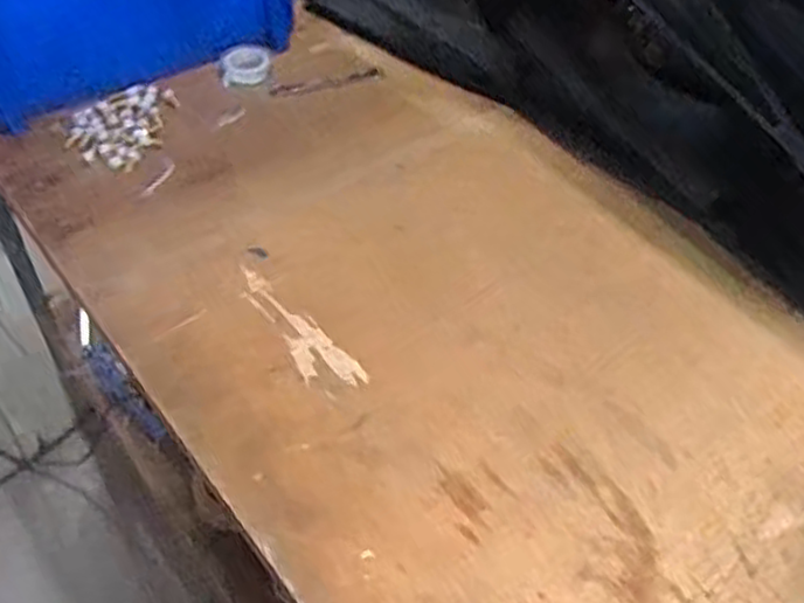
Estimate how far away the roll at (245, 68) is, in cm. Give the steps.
Opposite edges: (219, 65), (271, 65)
Physical size ≈ 5.9 cm
Size in the image = 271 - 219 = 52 px
Focal length ≈ 850 px
Distance = focal length * physical size / size in the image = 850 * 5.9 / 52 = 96.4 cm
